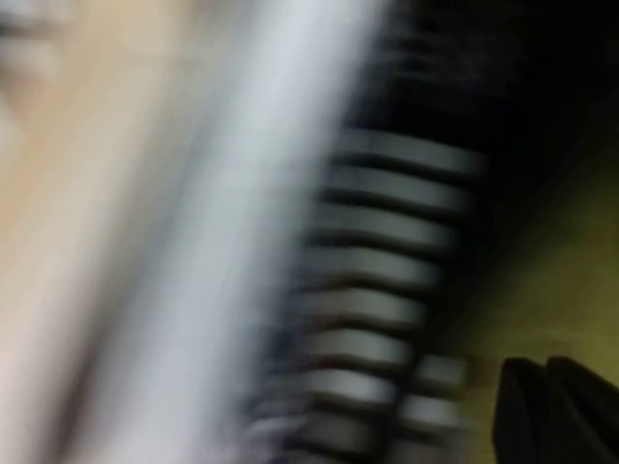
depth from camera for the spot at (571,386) Around 10.2 cm.
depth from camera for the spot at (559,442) Around 8.8 cm.
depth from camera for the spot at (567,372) Around 11.0 cm.
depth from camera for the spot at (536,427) Around 9.0 cm.
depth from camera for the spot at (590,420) Around 9.1 cm.
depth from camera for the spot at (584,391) Around 10.1 cm.
